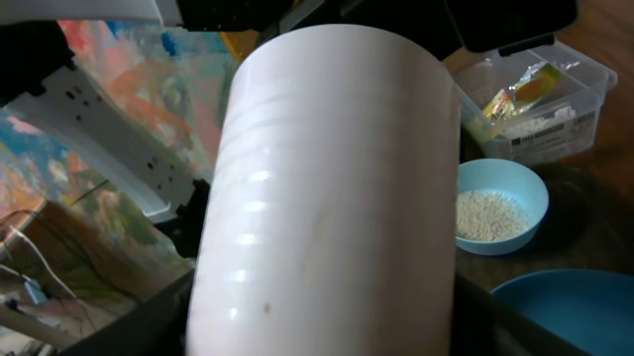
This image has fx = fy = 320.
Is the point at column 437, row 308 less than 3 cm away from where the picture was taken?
no
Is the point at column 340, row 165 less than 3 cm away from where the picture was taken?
no
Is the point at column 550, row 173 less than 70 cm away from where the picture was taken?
yes
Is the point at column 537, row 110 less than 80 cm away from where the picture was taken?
yes
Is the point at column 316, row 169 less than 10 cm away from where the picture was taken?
yes
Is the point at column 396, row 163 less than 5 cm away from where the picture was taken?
no
